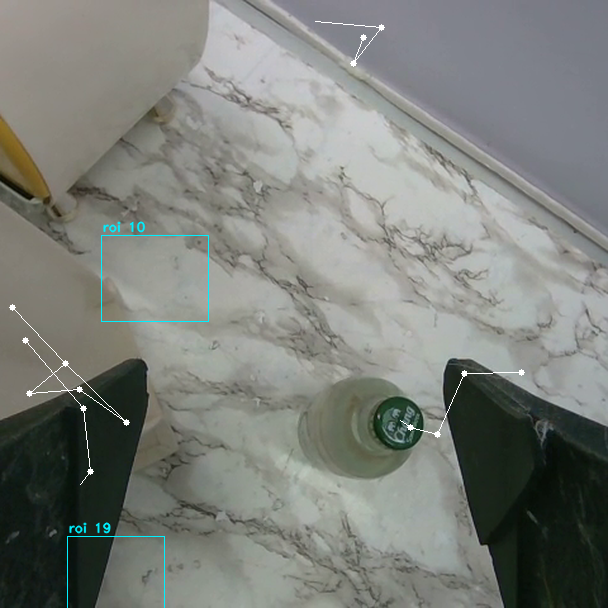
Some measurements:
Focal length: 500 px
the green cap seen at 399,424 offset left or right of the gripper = right: 48 millimetres
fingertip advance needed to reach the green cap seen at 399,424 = 33 millimetres
